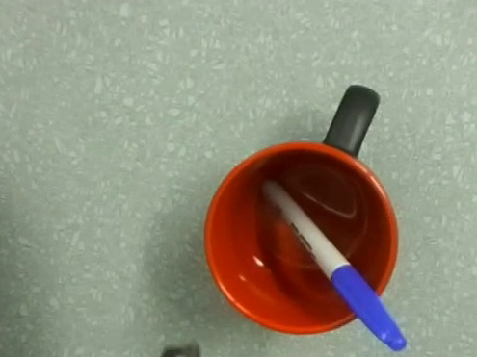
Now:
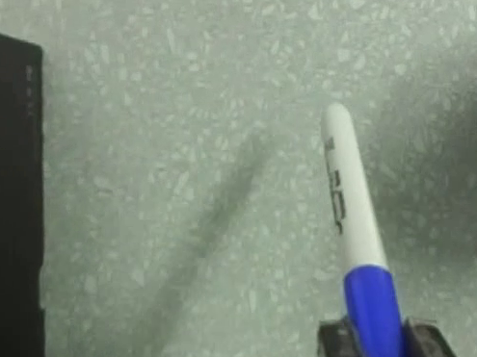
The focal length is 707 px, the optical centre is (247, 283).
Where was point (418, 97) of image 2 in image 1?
[223, 172]
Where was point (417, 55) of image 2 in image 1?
[218, 144]
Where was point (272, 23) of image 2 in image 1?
[121, 129]
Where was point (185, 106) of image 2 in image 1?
[72, 187]
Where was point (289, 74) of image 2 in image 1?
[136, 162]
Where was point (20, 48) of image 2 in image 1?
out of view
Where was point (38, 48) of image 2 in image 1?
out of view
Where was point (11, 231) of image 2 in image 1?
out of view
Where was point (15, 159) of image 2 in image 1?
out of view
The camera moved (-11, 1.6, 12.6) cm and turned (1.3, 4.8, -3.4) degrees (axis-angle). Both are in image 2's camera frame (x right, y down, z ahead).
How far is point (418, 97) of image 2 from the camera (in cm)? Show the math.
Same point in image 1: (223, 172)
Lens distortion: small
With the camera's turn undone = (223, 172) rotated by (-1.3, -4.8, 3.4) degrees = (170, 185)
Disparity in x = 170 − 418 = -248 px
Pixels from centre = 170 − 247 = -77 px
Depth = (focal length × move right − pixels from centre × move ahead) / disparity = (707 × (-11) − (-77) × 12.6) / (-248) = (-7777 − (-970.2)) / (-248) = -6806.8 / (-248) = 27.4 cm
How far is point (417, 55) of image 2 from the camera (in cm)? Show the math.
Same point in image 1: (218, 144)
Lens distortion: small
With the camera's turn undone = (218, 144) rotated by (-1.3, -4.8, 3.4) degrees = (166, 157)
Disparity in x = 166 − 417 = -251 px
Pixels from centre = 166 − 247 = -81 px
Depth = (focal length × move right − pixels from centre × move ahead) / disparity = (707 × (-11) − (-81) × 12.6) / (-251) = (-7777 − (-1020.6)) / (-251) = -6756.4 / (-251) = 26.9 cm
